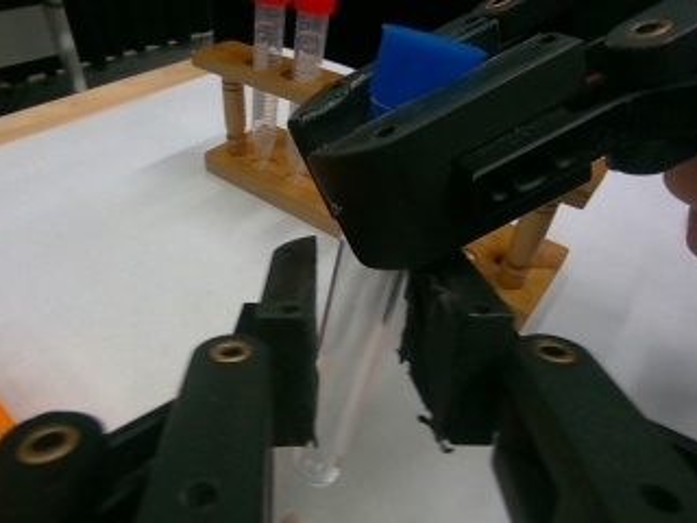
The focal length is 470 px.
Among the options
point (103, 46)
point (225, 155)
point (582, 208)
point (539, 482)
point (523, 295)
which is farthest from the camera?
point (103, 46)

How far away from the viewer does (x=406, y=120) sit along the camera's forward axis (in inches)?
2.69

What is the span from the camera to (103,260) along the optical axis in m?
0.264

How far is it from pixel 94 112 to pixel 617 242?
460 millimetres

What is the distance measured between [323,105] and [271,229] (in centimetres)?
21.9

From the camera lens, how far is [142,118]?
40.0cm

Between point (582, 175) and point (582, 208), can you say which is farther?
point (582, 208)

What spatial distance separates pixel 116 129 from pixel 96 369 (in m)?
0.245

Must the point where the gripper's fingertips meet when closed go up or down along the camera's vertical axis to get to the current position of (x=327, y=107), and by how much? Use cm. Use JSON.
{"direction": "up", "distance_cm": 3.5}

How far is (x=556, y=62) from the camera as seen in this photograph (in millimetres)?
71

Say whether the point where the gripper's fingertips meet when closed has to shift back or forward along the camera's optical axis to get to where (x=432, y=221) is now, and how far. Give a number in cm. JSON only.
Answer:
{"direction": "back", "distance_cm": 3.8}

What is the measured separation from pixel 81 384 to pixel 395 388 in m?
0.141

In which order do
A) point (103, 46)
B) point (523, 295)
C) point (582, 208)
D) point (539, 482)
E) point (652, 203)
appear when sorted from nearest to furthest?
point (539, 482) < point (582, 208) < point (523, 295) < point (652, 203) < point (103, 46)

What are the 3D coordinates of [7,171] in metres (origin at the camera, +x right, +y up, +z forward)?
(-0.245, 0.065, 0.324)

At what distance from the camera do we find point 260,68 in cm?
27.4

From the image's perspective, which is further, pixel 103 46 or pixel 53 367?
pixel 103 46

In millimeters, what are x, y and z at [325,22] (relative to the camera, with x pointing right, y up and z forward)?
(-12, 125, 247)

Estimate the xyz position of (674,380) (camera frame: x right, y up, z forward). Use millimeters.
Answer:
(157, -58, 237)

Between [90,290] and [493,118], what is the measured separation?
0.791 feet

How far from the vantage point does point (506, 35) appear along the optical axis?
0.107 meters

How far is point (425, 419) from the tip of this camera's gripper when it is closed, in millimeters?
111

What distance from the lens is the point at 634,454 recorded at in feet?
0.167

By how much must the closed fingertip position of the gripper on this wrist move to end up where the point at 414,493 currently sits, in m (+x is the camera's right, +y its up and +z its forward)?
(0.023, -0.082, 0.070)

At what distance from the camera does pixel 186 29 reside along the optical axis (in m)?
2.277

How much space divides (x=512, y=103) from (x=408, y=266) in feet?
0.095

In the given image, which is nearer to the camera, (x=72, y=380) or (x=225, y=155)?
(x=72, y=380)

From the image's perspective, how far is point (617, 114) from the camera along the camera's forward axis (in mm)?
72
